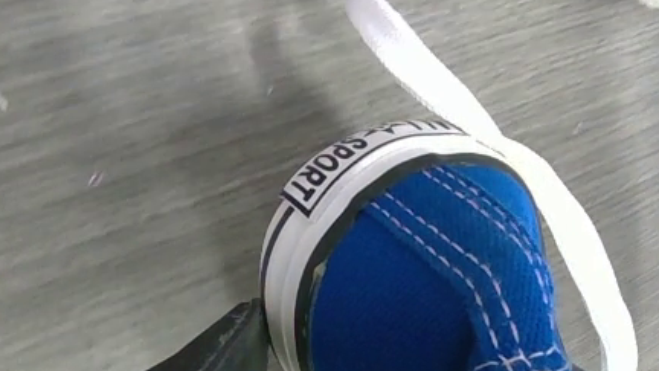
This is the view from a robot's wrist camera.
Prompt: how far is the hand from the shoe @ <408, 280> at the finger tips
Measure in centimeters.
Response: roughly 3.4 centimeters

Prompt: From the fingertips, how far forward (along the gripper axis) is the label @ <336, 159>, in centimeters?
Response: roughly 2.0 centimeters

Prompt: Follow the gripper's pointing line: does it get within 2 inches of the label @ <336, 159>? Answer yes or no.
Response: yes

